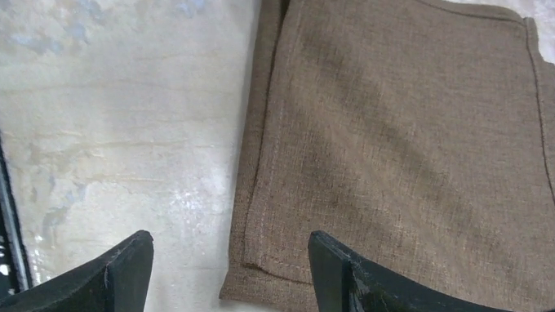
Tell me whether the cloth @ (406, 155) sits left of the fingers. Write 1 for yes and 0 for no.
0
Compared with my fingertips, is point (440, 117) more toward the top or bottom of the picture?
Point (440, 117) is closer to the top edge than the fingertips.
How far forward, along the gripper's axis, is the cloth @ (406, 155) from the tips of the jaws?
Still 89 millimeters.
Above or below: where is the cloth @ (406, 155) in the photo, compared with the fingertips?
The cloth @ (406, 155) appears above the fingertips in the photo.
